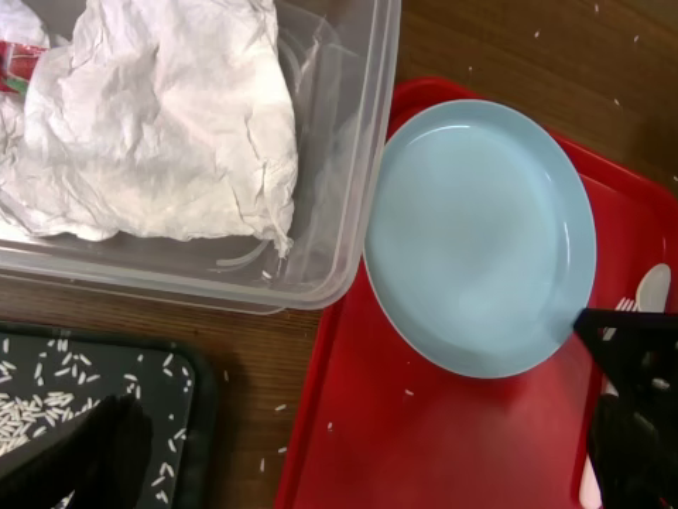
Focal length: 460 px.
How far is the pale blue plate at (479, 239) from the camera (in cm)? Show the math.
Physical span ≈ 18.4 cm
Edges: (456, 372), (510, 109)
Span in pixels = √((510 - 456)² + (372 - 109)²) = 268 px
Distance from the camera = focal length × physical span / span in pixels = 460 × 18.4 / 268 = 31.6 cm
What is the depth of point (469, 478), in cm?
30.4
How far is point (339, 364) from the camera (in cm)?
27.8
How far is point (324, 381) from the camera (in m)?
0.27
